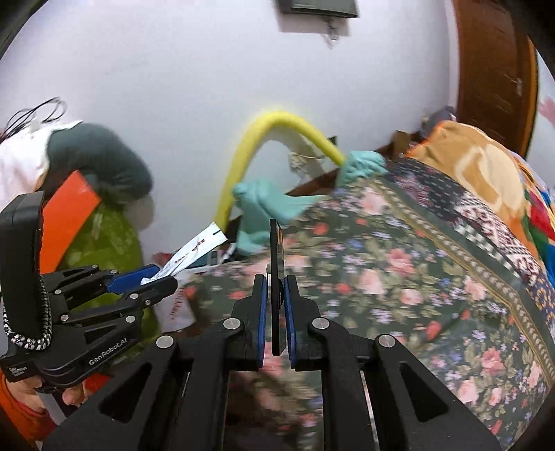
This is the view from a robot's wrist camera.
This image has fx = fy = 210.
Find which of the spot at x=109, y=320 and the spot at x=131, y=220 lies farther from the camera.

The spot at x=131, y=220.

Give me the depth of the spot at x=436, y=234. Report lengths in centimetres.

Approximately 32.9 cm.

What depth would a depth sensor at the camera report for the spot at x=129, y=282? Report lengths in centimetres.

Approximately 16.0 cm.

